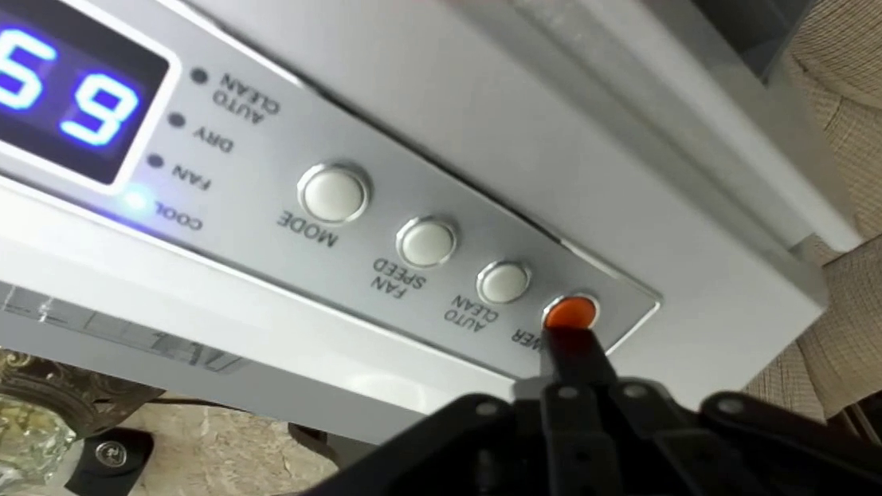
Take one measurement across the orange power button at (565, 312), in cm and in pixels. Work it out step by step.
Physical size ≈ 1.5 cm
Endpoints: (546, 312), (597, 312)
Size in pixels = 597 − 546 = 51 px
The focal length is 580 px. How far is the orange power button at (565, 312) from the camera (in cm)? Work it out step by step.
Distance = focal length × physical size / size in pixels = 580 × 1.5 / 51 = 17.1 cm
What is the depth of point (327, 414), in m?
0.28
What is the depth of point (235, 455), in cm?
74.4
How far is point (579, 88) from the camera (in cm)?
12.9
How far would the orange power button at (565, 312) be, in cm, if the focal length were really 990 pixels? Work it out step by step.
Distance = focal length × physical size / size in pixels = 990 × 1.5 / 51 = 29.1 cm
